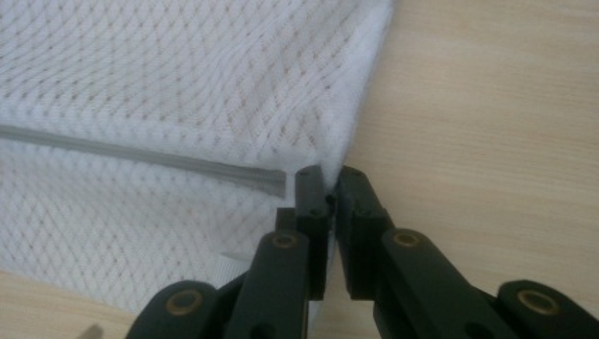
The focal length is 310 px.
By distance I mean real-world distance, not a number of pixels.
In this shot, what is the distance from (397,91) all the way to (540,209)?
86 mm

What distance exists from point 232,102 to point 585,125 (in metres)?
0.155

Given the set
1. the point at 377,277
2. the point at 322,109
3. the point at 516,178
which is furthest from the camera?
the point at 516,178

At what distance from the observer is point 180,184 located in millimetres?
136

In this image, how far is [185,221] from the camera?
0.463 ft

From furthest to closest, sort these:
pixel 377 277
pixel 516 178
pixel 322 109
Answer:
pixel 516 178
pixel 322 109
pixel 377 277

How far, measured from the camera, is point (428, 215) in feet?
0.481

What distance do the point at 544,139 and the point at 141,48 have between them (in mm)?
189

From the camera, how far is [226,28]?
133 mm

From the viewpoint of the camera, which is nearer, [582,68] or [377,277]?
[377,277]

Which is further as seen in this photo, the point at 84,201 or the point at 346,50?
the point at 84,201

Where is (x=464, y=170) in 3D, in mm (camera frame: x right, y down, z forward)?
(77, 0, 143)

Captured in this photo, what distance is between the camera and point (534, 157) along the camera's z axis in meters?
0.139

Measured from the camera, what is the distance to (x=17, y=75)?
0.144 metres

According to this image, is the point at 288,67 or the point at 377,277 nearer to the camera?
the point at 377,277

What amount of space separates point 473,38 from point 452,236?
91 mm

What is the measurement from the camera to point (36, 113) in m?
0.136

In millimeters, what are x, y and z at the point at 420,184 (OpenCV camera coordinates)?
(58, 7, 146)

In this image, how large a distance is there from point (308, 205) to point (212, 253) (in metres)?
0.081

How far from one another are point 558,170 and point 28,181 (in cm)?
25.0

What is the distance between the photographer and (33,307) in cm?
17.5

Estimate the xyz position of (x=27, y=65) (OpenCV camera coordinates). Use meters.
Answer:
(-0.130, -0.050, 0.147)

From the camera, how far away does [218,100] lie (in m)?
0.131
